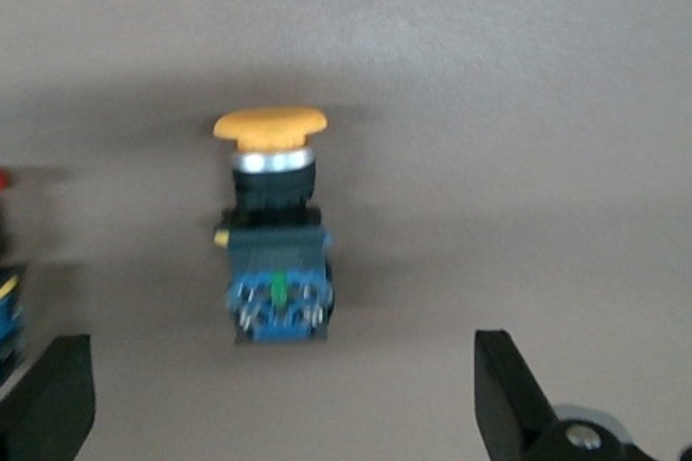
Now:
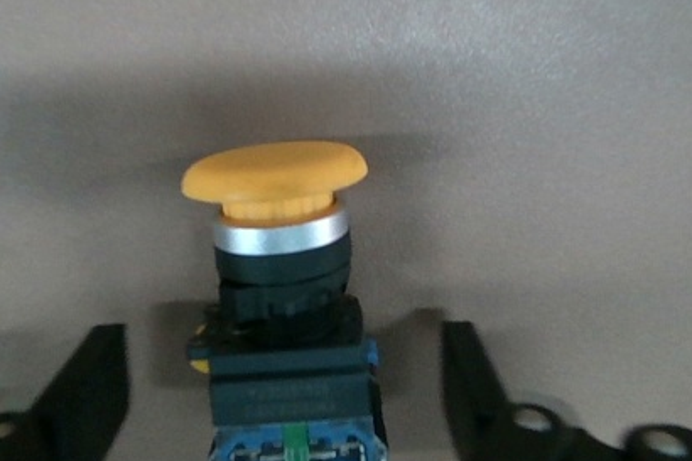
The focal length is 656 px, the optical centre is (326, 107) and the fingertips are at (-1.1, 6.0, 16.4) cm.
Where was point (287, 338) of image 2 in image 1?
[274, 220]
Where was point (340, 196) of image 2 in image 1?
[309, 139]
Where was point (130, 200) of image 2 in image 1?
[177, 141]
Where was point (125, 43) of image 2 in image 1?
[173, 40]
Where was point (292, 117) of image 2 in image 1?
[281, 92]
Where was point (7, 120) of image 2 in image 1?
[94, 90]
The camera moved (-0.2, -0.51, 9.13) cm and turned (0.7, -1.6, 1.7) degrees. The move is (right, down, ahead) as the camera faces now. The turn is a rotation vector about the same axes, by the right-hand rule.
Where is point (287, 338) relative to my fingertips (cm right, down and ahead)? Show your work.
Match in image 1: (274, 220)
Lens distortion: small
Corrected for the turn = (274, 220) rotated by (-0.7, 1.6, -1.7) degrees = (296, 229)
Disparity in y = 229 - 338 = -109 px
Pixels from centre = 229 - 107 = 122 px
Depth = (focal length * move down - pixels from centre * move ahead) / disparity = (656 * (-0.51) - 122 * 9.13) / (-109) = (-334.56 - 1113.86) / (-109) = -1448.42 / (-109) = 13.3 cm
Right of the camera = (x - centre x) * depth / focal length = (287 - 326) * 13.3 / 656 = -0.8 cm
Down from the camera = (y - centre y) * depth / focal length = (338 - 107) * 13.3 / 656 = 4.7 cm
From the fingertips = (right, down, depth) - fingertips = (-0.8, 4.7, 13.3) - (-1.1, 6.0, 16.4) = (0.3, -1.3, -3.1) cm
If I closed now, would that point be between the fingertips? maybe
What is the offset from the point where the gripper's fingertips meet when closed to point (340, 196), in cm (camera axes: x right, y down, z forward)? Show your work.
Match in image 1: (309, 139)
Lens distortion: small
Corrected for the turn = (309, 139) rotated by (-0.7, 1.6, -1.7) degrees = (328, 147)
Disparity in y = 147 - 196 = -49 px
Pixels from centre = 147 - 107 = 40 px
Depth = (focal length * move down - pixels from centre * move ahead) / disparity = (656 * (-0.51) - 40 * 9.13) / (-49) = (-334.56 - 365.2) / (-49) = -699.76 / (-49) = 14.3 cm
Right of the camera = (x - centre x) * depth / focal length = (340 - 326) * 14.3 / 656 = 0.3 cm
Down from the camera = (y - centre y) * depth / focal length = (196 - 107) * 14.3 / 656 = 1.9 cm
From the fingertips = (right, down, depth) - fingertips = (0.3, 1.9, 14.3) - (-1.1, 6.0, 16.4) = (1.4, -4.1, -2.1) cm
If I closed now, would that point be between the fingertips? no
